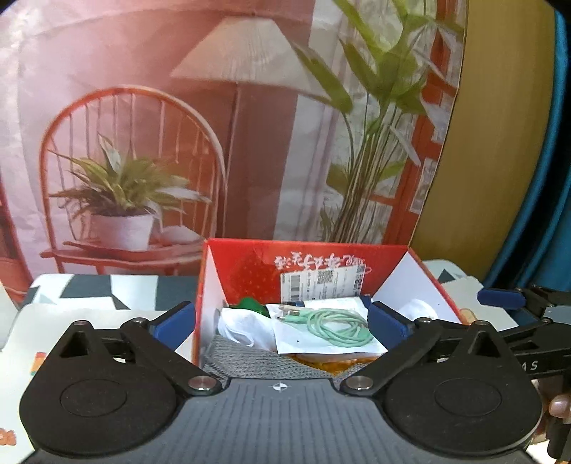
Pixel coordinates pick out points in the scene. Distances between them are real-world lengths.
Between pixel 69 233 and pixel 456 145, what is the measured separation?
0.933m

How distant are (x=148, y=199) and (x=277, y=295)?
30.8cm

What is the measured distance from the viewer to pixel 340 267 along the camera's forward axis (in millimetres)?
378

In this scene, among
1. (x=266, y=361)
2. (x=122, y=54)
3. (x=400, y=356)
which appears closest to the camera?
(x=400, y=356)

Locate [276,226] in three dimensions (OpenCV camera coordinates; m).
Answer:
(-0.007, -0.028, 0.576)

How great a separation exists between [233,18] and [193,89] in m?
0.144

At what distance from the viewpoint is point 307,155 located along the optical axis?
494 mm

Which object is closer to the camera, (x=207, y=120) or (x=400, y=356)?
(x=400, y=356)

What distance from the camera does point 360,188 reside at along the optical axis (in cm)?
55.7

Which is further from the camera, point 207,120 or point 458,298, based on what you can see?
point 458,298

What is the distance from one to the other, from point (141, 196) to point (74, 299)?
233 mm

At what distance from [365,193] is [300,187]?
0.152 metres

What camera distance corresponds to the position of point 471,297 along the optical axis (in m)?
0.482

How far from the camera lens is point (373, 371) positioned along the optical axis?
64 millimetres

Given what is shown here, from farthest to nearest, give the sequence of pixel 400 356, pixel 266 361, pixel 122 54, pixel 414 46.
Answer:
pixel 414 46
pixel 122 54
pixel 266 361
pixel 400 356

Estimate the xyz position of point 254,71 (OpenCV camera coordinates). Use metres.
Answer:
(-0.043, -0.284, 0.383)

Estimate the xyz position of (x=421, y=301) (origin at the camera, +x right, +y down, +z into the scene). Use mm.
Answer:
(198, 86, 328)

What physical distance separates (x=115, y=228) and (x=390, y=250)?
0.523 m

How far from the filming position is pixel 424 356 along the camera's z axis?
7.3 cm

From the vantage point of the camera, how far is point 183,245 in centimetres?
54.2

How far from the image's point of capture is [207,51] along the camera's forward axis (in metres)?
0.346

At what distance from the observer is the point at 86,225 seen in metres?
0.458

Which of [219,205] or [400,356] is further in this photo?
[219,205]
